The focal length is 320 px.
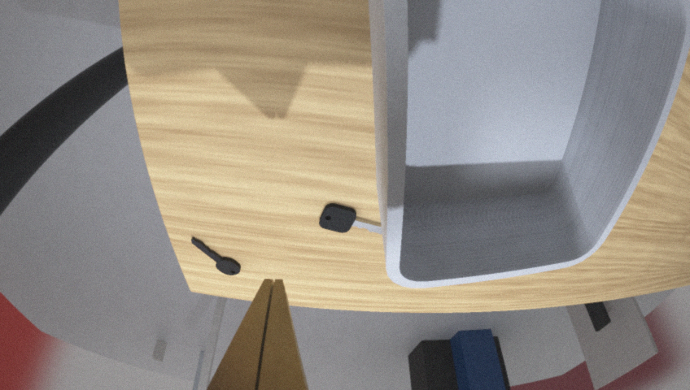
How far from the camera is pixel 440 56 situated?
0.139m

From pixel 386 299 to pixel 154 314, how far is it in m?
2.602

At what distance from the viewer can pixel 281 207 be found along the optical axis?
8.17 inches

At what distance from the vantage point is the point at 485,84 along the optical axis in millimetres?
147

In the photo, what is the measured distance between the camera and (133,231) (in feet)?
4.853

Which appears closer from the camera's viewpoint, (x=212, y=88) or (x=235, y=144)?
(x=212, y=88)

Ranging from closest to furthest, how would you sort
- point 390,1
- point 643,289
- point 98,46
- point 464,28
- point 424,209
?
point 390,1
point 464,28
point 424,209
point 643,289
point 98,46

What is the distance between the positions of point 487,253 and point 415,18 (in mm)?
128

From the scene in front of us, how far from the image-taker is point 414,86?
0.150 meters

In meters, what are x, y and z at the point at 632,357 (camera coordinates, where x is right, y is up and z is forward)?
(1.647, -0.930, 1.142)

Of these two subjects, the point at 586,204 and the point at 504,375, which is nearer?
the point at 586,204

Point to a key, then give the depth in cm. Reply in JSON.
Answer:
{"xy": [344, 219], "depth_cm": 21.0}

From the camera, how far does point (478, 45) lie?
5.25 inches

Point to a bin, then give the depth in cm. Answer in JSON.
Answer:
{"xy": [514, 127], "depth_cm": 16.3}

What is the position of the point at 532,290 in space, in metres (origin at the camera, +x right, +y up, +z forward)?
(0.200, -0.102, 0.292)

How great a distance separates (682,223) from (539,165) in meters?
0.294

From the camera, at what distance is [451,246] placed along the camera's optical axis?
0.565 feet

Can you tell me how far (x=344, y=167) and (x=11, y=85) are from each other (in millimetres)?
1763

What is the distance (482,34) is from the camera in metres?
0.130
